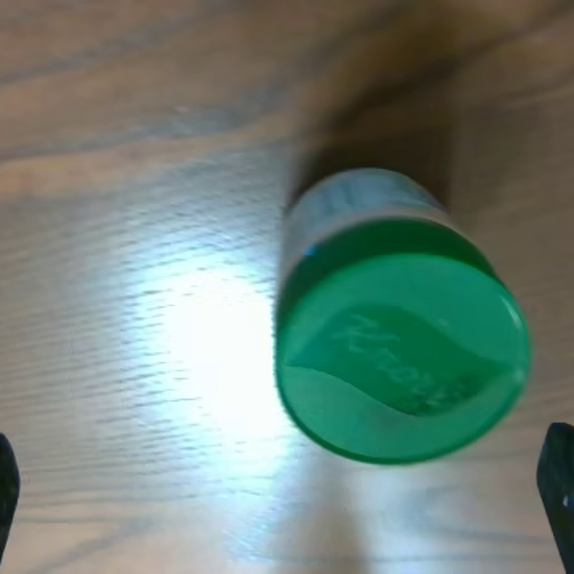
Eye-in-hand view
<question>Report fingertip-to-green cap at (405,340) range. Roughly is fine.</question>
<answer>5 cm.</answer>
